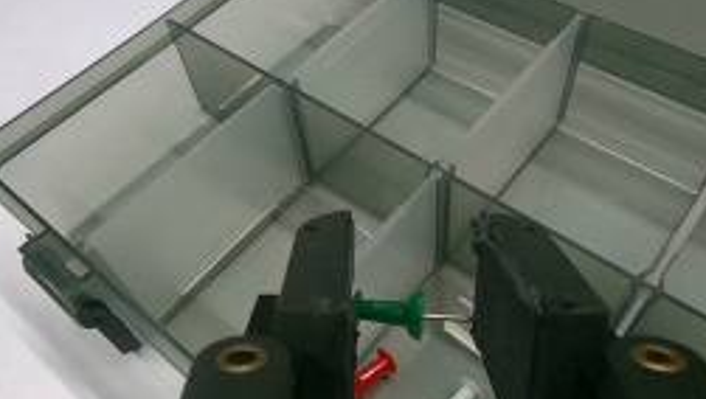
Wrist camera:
The box at pixel [178, 26] vs the red push pin at pixel [375, 372]: how much deeper into the scene is the first? [cm]
The box at pixel [178, 26] is farther by 3.1 centimetres.
Please tell me the depth of the green push pin at pixel [386, 310] as seen from the camera. [cm]
The camera is 9.1 centimetres from the green push pin at pixel [386, 310].
Is the point at [293, 344] or is the point at [361, 363] the farther one from the camera?
I think the point at [361, 363].
Measure the green push pin at pixel [386, 310] to the red push pin at pixel [375, 372], straight line. [cm]
Best guess: 5.8 centimetres.
Is the separation between the point at [133, 259] and the camera under 6 centimetres?
No
